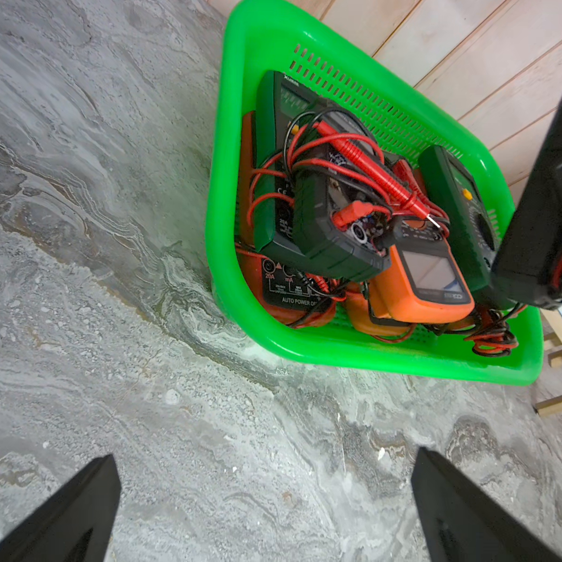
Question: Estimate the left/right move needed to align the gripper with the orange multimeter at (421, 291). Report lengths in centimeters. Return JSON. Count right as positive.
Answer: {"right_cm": 11.6}

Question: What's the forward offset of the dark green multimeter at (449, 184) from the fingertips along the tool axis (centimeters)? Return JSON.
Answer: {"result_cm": 25.6}

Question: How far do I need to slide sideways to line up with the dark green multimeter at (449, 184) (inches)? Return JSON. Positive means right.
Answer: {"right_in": 7.1}

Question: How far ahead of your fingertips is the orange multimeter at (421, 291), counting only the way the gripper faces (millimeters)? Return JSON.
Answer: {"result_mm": 145}

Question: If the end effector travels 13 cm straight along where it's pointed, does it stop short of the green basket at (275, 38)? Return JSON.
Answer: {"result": true}

